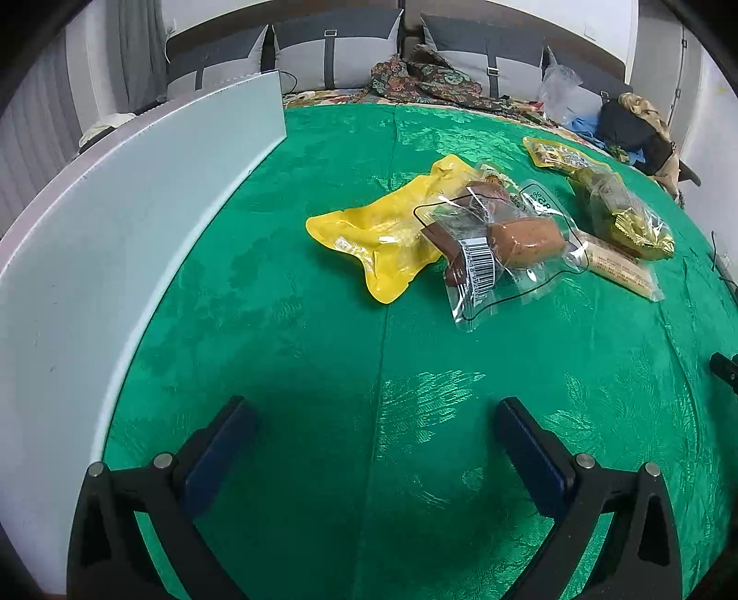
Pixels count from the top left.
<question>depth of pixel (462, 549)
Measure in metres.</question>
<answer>approx. 0.075 metres</answer>
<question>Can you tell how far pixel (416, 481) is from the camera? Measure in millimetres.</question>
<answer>approx. 93 millimetres</answer>
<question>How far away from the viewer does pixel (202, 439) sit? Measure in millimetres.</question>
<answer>approx. 74 millimetres</answer>
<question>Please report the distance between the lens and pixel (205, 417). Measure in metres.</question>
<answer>approx. 0.106 metres</answer>
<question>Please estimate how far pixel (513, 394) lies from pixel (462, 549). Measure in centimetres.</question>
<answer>approx. 7.0 centimetres</answer>
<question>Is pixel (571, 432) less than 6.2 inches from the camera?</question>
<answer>yep</answer>
